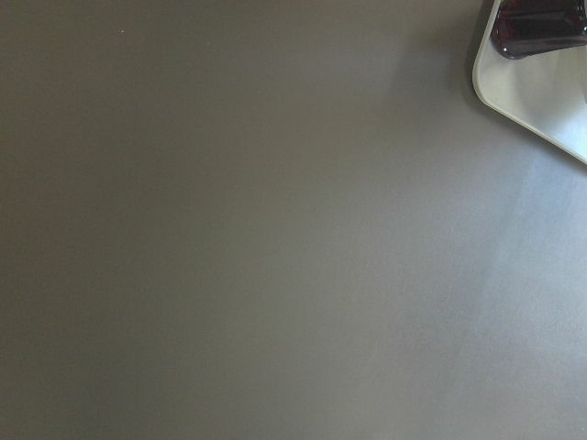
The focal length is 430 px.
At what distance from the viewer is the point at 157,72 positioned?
326mm

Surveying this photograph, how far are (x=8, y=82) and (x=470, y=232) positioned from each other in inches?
17.93

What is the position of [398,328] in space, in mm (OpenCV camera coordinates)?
(113, 115, 463)

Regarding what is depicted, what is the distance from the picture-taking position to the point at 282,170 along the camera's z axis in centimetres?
38.1

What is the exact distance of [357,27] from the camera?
390 mm

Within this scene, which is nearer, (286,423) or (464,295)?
(286,423)

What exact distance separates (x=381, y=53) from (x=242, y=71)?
139 mm

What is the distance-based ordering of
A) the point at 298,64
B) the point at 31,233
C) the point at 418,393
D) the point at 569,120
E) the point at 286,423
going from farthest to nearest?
the point at 569,120 > the point at 418,393 > the point at 286,423 > the point at 298,64 > the point at 31,233

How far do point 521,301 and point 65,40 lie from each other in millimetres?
558

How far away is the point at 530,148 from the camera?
50.6cm

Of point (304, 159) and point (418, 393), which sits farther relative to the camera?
point (418, 393)

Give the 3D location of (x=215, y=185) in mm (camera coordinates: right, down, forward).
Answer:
(-65, -31, 358)

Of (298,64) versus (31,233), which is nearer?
(31,233)

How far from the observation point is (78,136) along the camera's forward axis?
0.311 m

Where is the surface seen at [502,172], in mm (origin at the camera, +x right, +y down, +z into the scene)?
(240, -58, 493)

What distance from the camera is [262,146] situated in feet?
1.213

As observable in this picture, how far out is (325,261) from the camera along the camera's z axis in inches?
16.25

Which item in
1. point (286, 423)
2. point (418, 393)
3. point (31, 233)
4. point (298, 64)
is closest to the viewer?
point (31, 233)

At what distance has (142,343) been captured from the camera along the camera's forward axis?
13.88 inches

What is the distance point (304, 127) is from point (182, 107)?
108 mm

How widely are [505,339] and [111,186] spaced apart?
492 millimetres

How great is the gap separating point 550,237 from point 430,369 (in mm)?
234

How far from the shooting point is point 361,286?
0.435 metres
